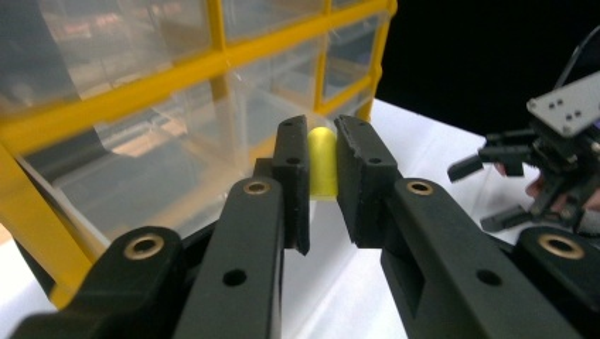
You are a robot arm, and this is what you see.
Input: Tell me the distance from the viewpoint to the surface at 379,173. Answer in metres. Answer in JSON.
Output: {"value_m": 0.084}
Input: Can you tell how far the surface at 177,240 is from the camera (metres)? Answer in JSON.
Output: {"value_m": 0.065}
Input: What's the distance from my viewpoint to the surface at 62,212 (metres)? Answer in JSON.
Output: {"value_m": 0.150}
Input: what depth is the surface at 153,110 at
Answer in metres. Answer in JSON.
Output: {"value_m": 0.180}
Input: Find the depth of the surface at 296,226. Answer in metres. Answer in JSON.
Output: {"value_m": 0.090}
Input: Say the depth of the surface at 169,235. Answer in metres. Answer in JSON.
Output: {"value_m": 0.066}
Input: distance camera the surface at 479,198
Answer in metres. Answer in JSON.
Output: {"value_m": 0.415}
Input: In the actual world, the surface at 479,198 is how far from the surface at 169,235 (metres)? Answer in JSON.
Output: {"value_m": 0.445}
